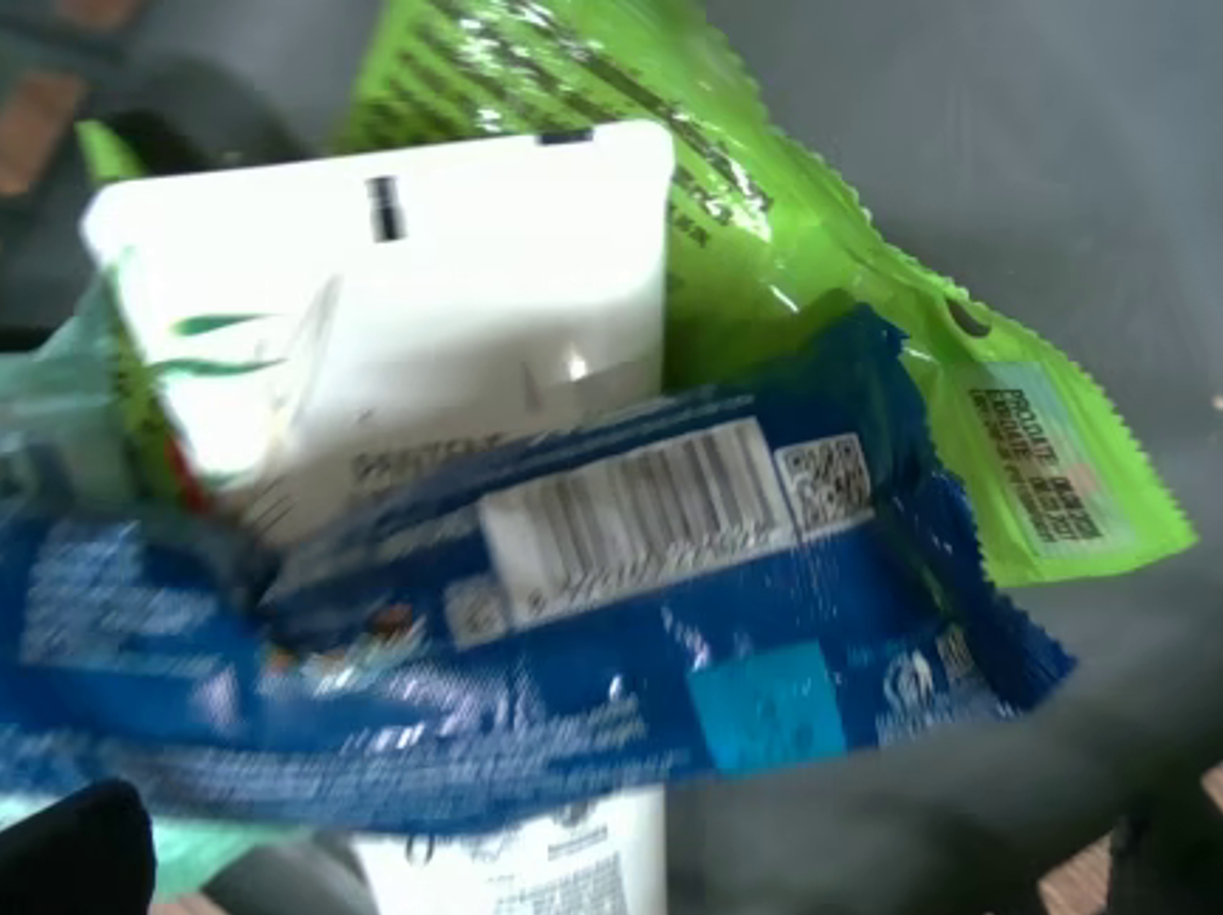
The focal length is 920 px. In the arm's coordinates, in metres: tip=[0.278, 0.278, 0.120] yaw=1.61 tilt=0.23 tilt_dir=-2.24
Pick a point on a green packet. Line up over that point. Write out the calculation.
Green packet: pixel (481, 66)
Spot straight below the gripper: (642, 723)
Error right in the image ~ -0.029 m
Error up in the image ~ 0.081 m
Image right, in the arm's axes = (cos(yaw), sin(yaw)) = (cos(1.61), sin(1.61)) = (-0.039, 0.999)
Image up, in the arm's axes = (-sin(yaw), cos(yaw)) = (-0.999, -0.039)
Move = error right * image right + error up * image up = -0.029 * (-0.039, 0.999) + 0.081 * (-0.999, -0.039) = (-0.080, -0.032) m
Goal = tip + move = (0.278, 0.278) + (-0.080, -0.032) = (0.198, 0.246) m
Distance to move = sqrt((-0.080)**2 + (-0.032)**2) = 0.086 m
Lined up already (within 0.02 m)? 0.086 >= 0.02, so no
